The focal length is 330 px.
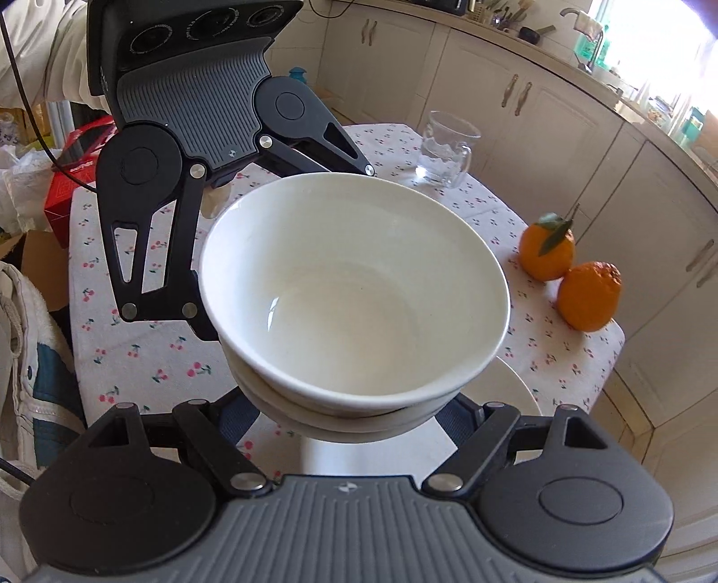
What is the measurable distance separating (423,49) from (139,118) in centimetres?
143.7

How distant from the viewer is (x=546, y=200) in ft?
3.18

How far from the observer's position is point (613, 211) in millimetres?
768

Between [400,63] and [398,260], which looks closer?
[398,260]

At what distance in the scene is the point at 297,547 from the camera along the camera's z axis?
0.04 meters

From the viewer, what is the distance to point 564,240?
1.055ft

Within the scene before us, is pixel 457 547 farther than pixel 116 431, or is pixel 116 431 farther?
pixel 116 431

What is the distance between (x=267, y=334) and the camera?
0.12m

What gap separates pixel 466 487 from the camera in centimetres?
5.4

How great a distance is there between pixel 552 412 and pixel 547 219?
0.694ft

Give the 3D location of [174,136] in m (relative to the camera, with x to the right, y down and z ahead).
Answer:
(-0.077, -0.076, 0.119)

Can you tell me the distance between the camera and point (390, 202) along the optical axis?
141 millimetres

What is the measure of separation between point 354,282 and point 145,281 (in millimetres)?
226

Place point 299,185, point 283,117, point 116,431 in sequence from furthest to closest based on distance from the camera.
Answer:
1. point 283,117
2. point 299,185
3. point 116,431

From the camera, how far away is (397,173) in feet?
1.51

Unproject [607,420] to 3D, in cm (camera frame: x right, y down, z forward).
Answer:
(95.1, 41.3, 89.8)

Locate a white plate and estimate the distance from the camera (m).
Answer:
(507, 390), 0.217 m

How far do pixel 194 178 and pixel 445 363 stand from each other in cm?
12.8

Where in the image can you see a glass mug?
(447, 150)
